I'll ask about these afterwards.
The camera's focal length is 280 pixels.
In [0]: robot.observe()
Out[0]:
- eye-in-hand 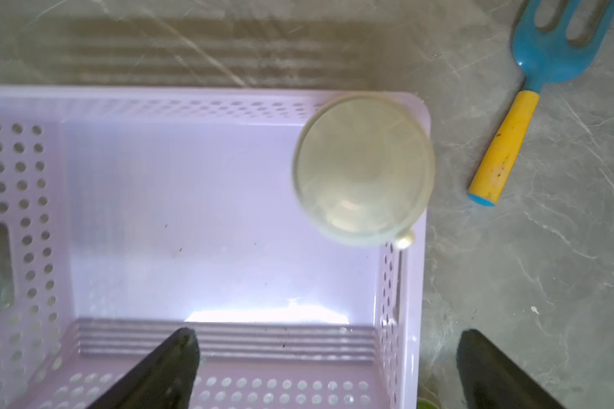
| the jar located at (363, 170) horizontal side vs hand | Right |
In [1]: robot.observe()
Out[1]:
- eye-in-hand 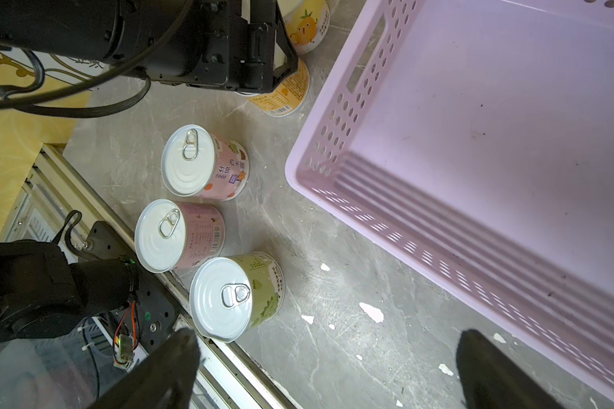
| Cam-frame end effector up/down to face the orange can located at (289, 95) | Up |
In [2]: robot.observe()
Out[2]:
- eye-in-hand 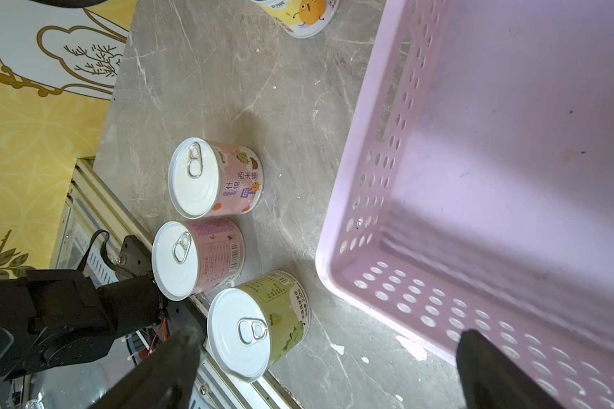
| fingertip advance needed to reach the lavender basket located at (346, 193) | 9.3 centimetres |
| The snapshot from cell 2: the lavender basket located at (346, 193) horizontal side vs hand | Right |
